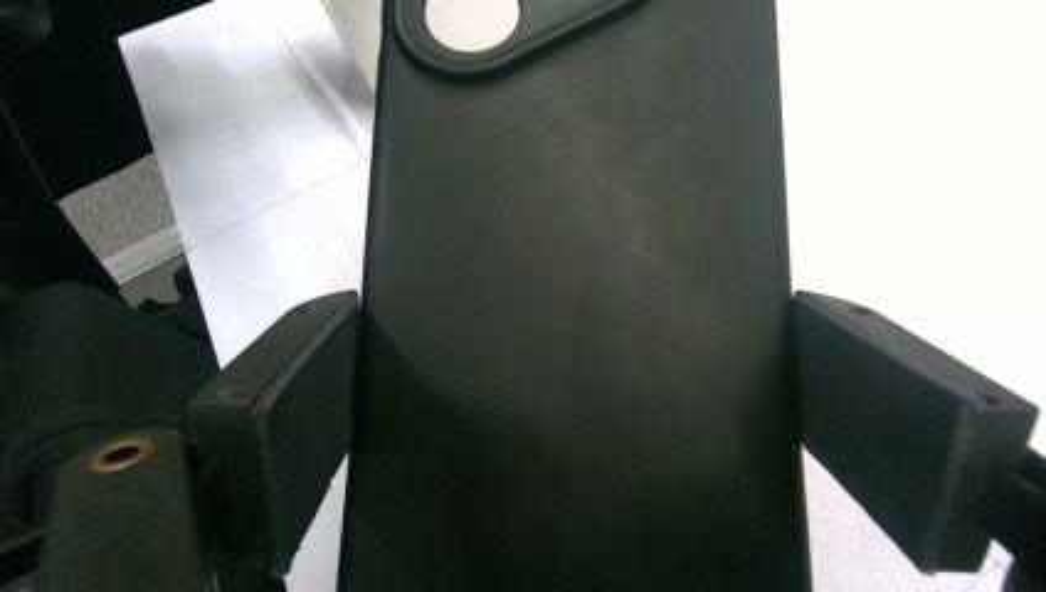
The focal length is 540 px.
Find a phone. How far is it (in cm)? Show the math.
Pixel: (573, 284)
Endpoints: (363, 295), (790, 295)
Apparent size = 790 − 363 = 427 px
Actual size ≈ 6.7 cm
Depth = focal length × actual size / apparent size = 540 × 6.7 / 427 = 8.5 cm
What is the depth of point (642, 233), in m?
0.083
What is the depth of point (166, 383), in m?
0.264
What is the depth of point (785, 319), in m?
0.084
